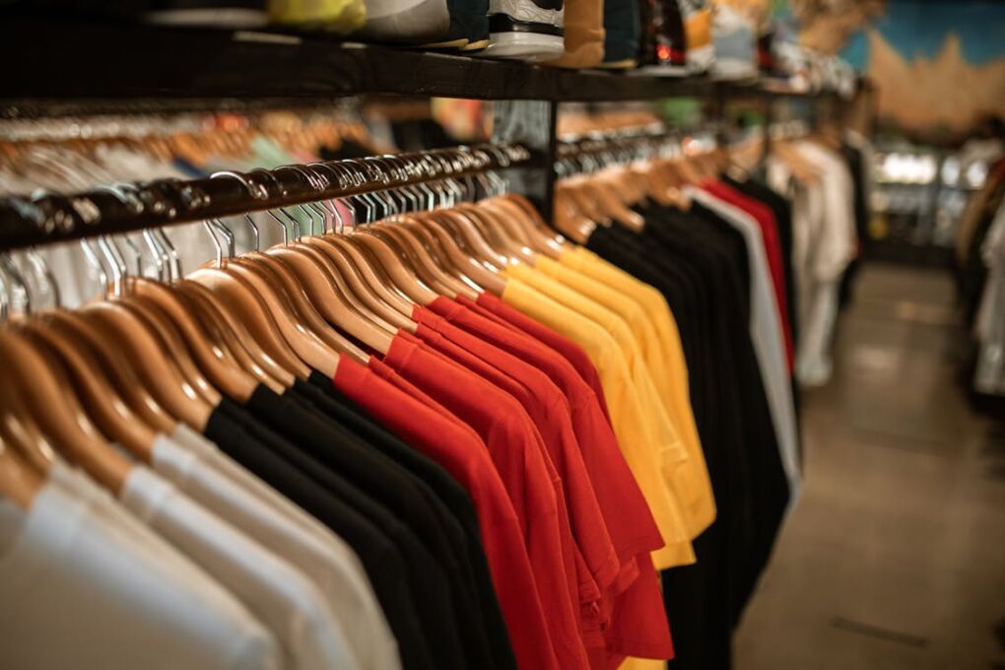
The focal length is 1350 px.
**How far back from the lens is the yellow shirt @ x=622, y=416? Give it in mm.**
1864 millimetres

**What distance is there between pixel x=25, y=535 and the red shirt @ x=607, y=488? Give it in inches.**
29.7 inches

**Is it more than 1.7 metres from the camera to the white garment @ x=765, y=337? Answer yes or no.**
yes

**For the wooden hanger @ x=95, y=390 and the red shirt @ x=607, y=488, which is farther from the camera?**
the red shirt

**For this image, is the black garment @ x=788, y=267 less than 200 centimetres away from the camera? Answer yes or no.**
no

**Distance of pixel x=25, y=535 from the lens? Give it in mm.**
1309 millimetres

